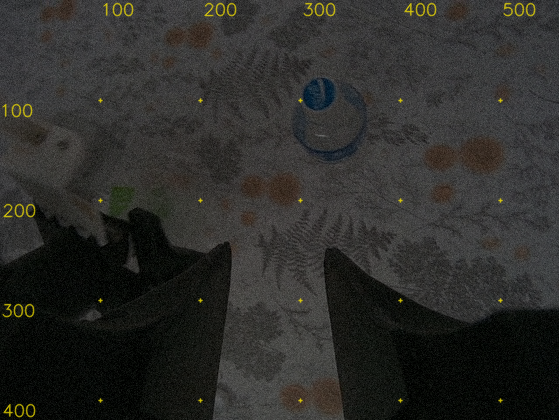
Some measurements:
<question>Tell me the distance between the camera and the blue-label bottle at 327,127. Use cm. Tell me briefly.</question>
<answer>Estimated at 26.5 centimeters.</answer>
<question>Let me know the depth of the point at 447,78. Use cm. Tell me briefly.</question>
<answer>I'd say 37.1 centimeters.</answer>
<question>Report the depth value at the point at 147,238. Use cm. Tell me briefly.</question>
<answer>Estimated at 22.7 centimeters.</answer>
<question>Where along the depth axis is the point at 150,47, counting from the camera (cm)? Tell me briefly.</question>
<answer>About 49.5 centimeters.</answer>
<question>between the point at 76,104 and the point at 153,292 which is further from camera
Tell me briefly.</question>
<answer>The point at 76,104, I'd say.</answer>
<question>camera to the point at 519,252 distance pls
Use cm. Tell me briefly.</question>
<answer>I'd say 33.6 centimeters.</answer>
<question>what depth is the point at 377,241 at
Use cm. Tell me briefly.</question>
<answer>The point at 377,241 sits about 37.6 centimeters away.</answer>
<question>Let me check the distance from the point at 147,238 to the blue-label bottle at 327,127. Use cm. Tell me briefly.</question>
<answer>Looks like 15.5 centimeters.</answer>
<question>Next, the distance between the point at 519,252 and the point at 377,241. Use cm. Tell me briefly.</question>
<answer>Around 13.5 centimeters.</answer>
